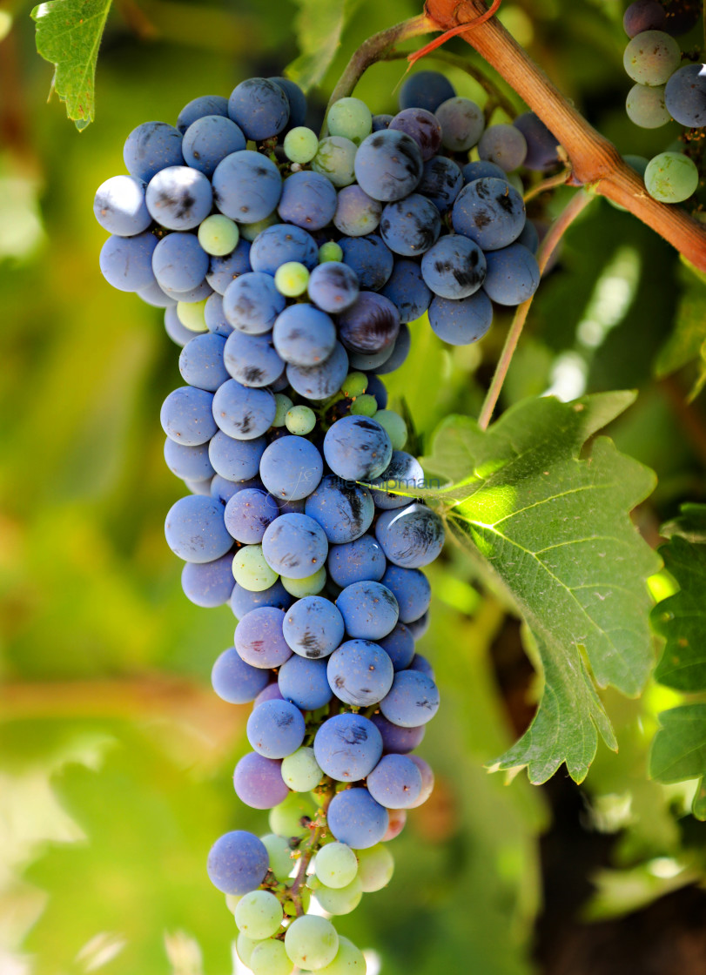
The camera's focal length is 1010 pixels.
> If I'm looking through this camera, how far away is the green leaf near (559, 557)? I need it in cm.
Somewhere near 19.7 cm.
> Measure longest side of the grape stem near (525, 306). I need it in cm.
It measures roughly 5.4 cm.
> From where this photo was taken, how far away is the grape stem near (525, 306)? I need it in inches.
Approximately 8.3 in.
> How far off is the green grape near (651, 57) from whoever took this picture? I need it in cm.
Its depth is about 20.8 cm.
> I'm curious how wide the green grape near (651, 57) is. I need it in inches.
Close to 0.4 in.
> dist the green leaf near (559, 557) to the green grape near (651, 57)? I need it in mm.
I'd say 105 mm.
